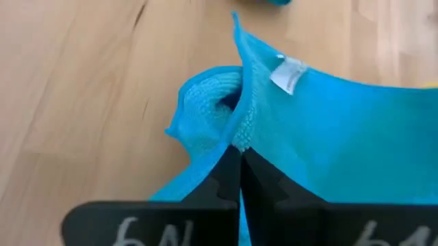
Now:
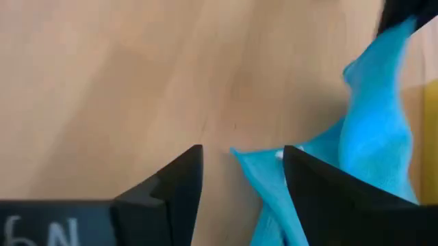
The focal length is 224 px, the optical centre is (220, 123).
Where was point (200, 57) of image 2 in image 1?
[140, 136]
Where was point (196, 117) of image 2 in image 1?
hidden
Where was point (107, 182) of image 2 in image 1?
out of view
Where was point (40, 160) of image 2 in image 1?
out of view
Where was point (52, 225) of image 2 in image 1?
on the gripper
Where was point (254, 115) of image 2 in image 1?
hidden
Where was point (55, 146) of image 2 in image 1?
out of view
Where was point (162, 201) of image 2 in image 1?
on the gripper
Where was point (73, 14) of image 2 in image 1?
out of view
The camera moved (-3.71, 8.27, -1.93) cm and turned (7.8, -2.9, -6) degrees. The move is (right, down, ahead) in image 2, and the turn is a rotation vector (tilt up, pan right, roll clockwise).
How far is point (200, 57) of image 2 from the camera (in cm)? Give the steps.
Same point in image 1: (140, 136)
Lens distortion: small
Without the rotation = (140, 136) rotated by (-7.8, 2.9, 6) degrees = (149, 159)
Shift in y = 159 - 57 = 102 px
Pixels from centre = 159 - 123 = 36 px
Depth = (focal length × move down - pixels from centre × move ahead) / shift = (224 × 8.27 - 36 × (-1.93)) / 102 = (1852.48 - (-69.48)) / 102 = 1921.96 / 102 = 18.8 cm
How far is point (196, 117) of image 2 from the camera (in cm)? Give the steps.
Same point in image 1: hidden, so can't triangulate
Depth ≈ 17.2 cm
